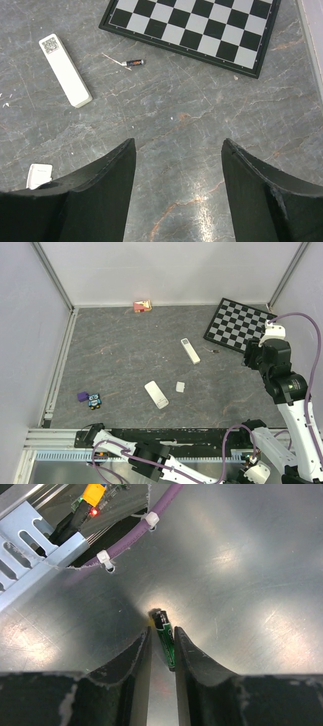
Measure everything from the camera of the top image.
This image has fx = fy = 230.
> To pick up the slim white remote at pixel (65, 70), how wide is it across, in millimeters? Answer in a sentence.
A gripper closing on the slim white remote at pixel (65, 70) needs an opening of about 40 millimeters.
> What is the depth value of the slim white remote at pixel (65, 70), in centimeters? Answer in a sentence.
The distance between the lens and the slim white remote at pixel (65, 70) is 41.2 centimeters.
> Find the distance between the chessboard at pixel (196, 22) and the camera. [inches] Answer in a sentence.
In this image, the depth of the chessboard at pixel (196, 22) is roughly 16.9 inches.
